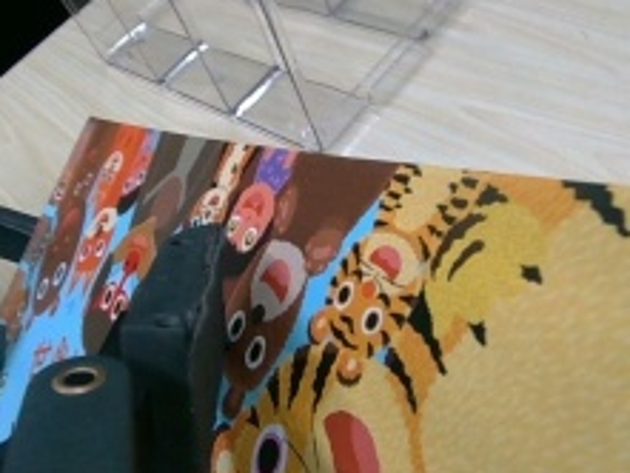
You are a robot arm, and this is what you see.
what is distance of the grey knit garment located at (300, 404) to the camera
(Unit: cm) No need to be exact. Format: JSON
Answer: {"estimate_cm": null}
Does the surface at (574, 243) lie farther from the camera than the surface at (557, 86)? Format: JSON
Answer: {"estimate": false}
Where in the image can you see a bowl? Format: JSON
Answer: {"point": null}
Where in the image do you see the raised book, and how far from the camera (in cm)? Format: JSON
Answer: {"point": [597, 269], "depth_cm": 7}
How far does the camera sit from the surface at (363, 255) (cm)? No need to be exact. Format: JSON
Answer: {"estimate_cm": 9}
